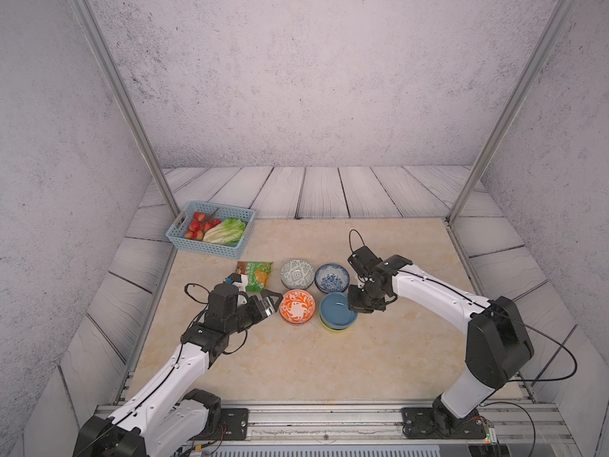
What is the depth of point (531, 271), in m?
0.852
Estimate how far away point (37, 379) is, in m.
0.597
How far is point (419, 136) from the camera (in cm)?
98.9
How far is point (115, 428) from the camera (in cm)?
41.6
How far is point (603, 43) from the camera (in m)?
0.640
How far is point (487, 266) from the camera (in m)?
1.059
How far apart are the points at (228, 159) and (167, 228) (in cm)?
35.2
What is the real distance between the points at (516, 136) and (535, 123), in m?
0.077
